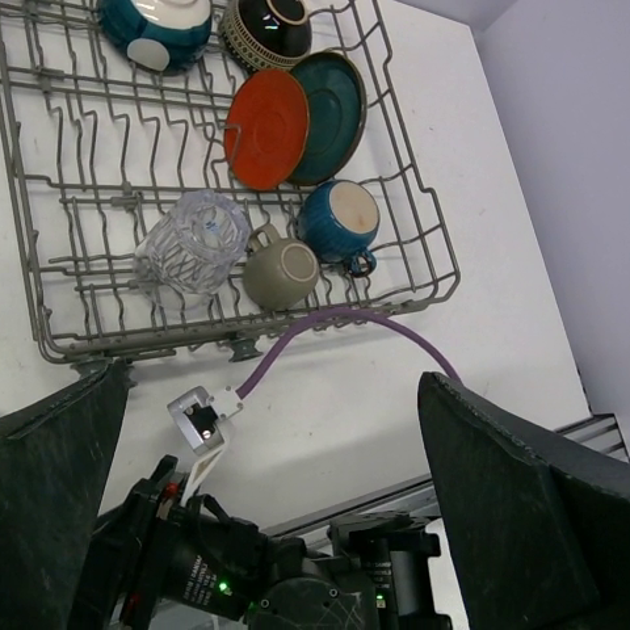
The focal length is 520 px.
<question>If I wanted my jaws lined up with the blue mug near x=340, y=215, how far would I slide sideways in mm?</question>
<answer>52 millimeters to the right to line up with the blue mug near x=340, y=215.</answer>
<question>lateral delta fingertips to the orange-red plate near x=268, y=124
Report lengths in mm.</question>
<answer>Close to 22 millimeters to the left.</answer>
<question>In 3D, how far are the fingertips from the beige cup near x=282, y=268 in mm?</question>
<answer>342 millimeters from the fingertips.</answer>
<question>Estimate how much forward motion is left before the fingertips come level with the orange-red plate near x=268, y=124. Report lengths in mm.</question>
<answer>399 millimeters from the fingertips.</answer>
<question>Please report the distance between the lens and the blue mug near x=340, y=215. Report lengths in mm.</question>
<answer>528 millimeters from the camera.</answer>
